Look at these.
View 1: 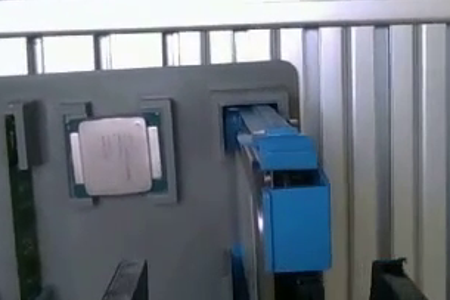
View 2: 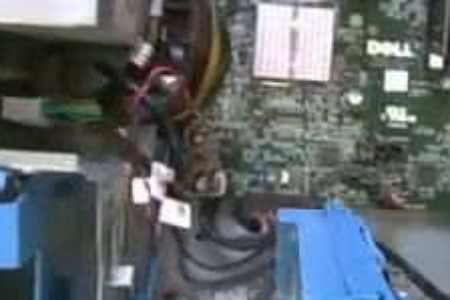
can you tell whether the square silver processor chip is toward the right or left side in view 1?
left

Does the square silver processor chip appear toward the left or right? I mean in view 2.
right

